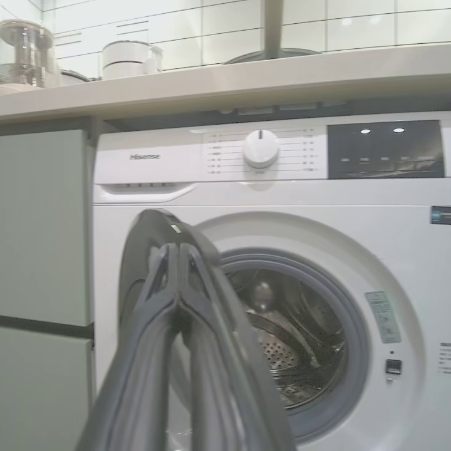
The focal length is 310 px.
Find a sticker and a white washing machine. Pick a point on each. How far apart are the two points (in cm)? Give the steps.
Sticker: at (377, 298), depth ~ 44.4 cm
White washing machine: at (332, 201), depth ~ 43.9 cm
Offset across the image ~ 15.7 cm
Depth offset = 44.4 - 43.9 = 0.5 cm
Distance = sqrt(offset across the image**2 + depth offset**2) = sqrt(15.7**2 + 0.5**2) = 15.7 cm
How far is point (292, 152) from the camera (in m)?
0.46
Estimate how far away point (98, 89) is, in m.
0.51
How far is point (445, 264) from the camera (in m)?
0.40
